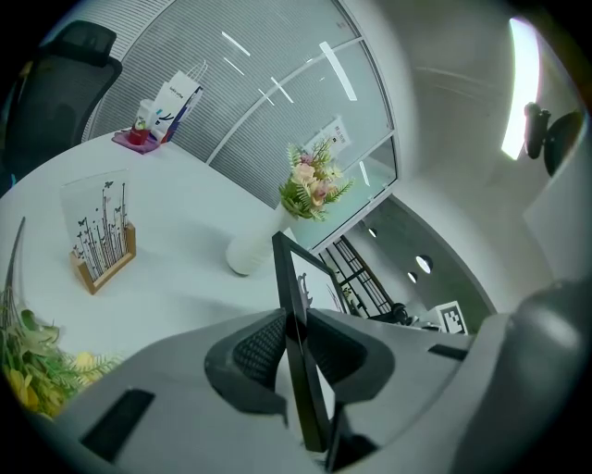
The z-distance from the camera to the surface at column 396, row 247 is 432.6 cm.
As for the surface at column 194, row 251 and the surface at column 248, row 190, the farther away is the surface at column 248, row 190.
The surface at column 194, row 251 and the surface at column 186, row 180 sit about 31.0 cm from each other.
From where the picture was taken, the surface at column 299, row 193 is about 22.0 cm away.
The surface at column 376, row 185 is at a depth of 201.0 cm.
Of the surface at column 186, row 180 and the surface at column 277, row 252, nearest the camera position is the surface at column 277, row 252.
